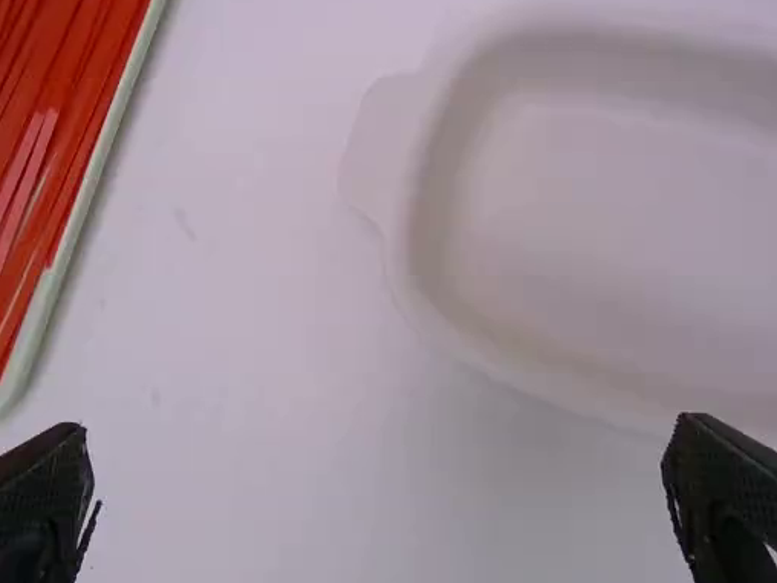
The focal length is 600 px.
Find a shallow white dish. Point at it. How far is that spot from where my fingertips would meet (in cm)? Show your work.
Where the fingertips would meet: at (382, 453), depth ≈ 9.5 cm
Shallow white dish: at (615, 207), depth ≈ 24.7 cm
Ahead = object depth - fingertip depth = 24.7 - 9.5 = 15.2 cm
Right of the fingertips ≈ 9.7 cm
Down from the fingertips ≈ -4.6 cm
Total distance = sqrt(ahead^2 + right^2 + down^2) = sqrt(15.2^2 + 9.7^2 + (-4.6)^2) = 18.6 cm
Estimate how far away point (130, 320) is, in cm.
28.0
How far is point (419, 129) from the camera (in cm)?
22.8
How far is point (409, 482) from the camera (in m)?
0.244
